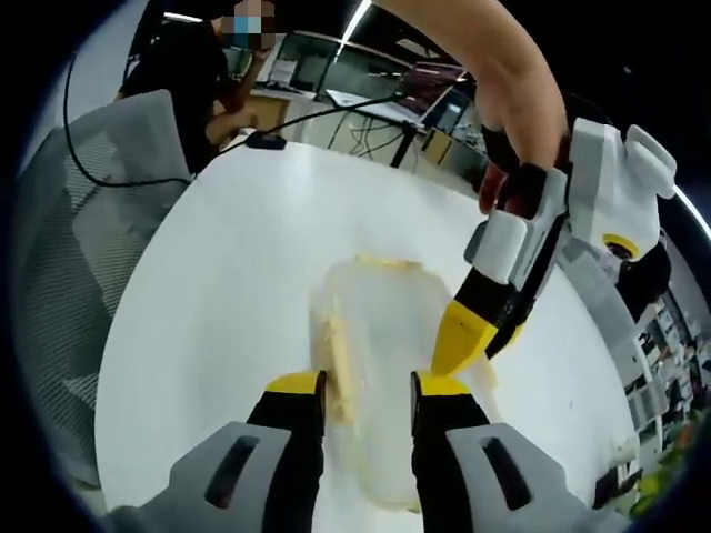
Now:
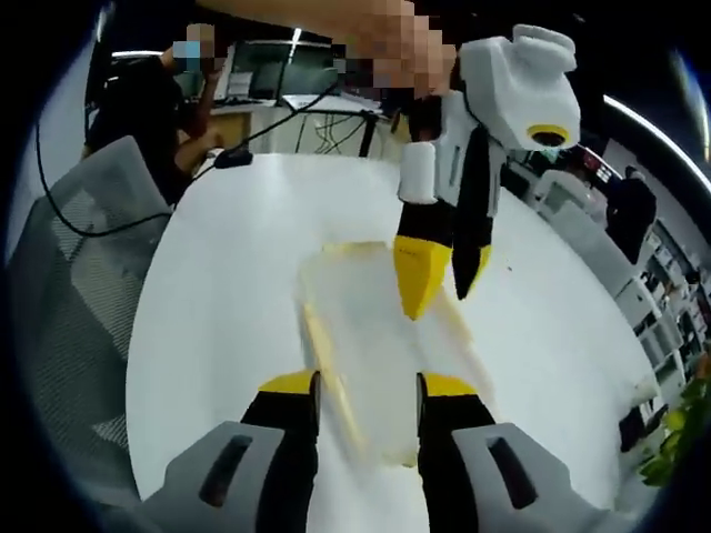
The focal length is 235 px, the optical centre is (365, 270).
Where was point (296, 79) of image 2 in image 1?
[338, 78]
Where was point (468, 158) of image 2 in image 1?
moved
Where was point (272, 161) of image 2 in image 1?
[306, 153]
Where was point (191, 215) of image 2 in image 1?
[212, 189]
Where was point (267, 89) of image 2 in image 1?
[307, 81]
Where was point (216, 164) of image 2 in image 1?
[246, 143]
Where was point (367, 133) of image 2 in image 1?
[402, 146]
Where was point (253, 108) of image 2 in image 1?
[292, 97]
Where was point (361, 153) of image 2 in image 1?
[393, 164]
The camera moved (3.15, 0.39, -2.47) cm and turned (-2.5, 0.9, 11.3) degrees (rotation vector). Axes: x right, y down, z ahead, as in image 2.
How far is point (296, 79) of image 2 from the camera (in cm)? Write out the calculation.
Same point in image 1: (338, 78)
Lens distortion: too large to triangulate
Estimated depth ≈ 376.9 cm
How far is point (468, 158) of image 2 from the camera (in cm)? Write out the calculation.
Same point in image 1: it moved, so can't triangulate
Estimated depth ≈ 14.1 cm
